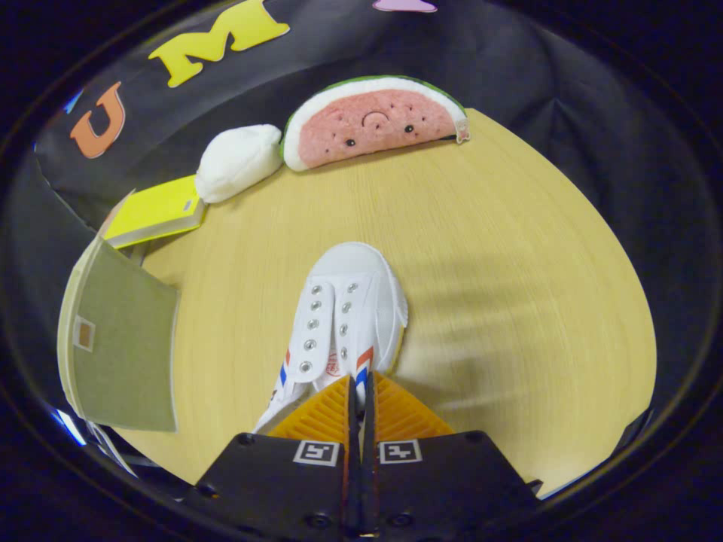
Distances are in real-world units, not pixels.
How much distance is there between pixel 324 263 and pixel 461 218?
15.9cm

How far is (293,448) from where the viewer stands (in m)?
0.059

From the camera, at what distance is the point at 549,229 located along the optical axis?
0.695 ft

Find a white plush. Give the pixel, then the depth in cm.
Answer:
(239,162), 32.4 cm

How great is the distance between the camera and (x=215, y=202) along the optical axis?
0.379m

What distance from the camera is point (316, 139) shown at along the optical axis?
29.9cm

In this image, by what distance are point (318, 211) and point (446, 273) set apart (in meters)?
0.187

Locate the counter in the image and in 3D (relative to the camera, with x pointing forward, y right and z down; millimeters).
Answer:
[514,263], at (205, 150, -9)

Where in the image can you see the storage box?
[114, 339]

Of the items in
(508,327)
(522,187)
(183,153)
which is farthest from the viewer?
(183,153)

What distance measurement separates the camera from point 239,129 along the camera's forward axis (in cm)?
32.8

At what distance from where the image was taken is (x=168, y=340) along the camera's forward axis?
251 millimetres

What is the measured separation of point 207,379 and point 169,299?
6.42 inches

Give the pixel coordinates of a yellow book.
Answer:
(156, 214)

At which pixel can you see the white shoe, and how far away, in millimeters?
[344, 316], 166 millimeters

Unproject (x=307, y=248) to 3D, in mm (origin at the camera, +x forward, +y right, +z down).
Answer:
(278, -63, -31)

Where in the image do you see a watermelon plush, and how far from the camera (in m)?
(374, 120), 0.275 m

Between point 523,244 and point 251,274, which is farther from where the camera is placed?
point 251,274

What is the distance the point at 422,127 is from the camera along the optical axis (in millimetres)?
286

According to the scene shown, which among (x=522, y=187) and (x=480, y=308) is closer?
(x=480, y=308)

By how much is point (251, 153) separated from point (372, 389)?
0.408 metres

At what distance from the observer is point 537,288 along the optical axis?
0.185 metres

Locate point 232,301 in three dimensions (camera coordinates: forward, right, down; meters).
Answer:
(0.263, -0.157, 0.041)
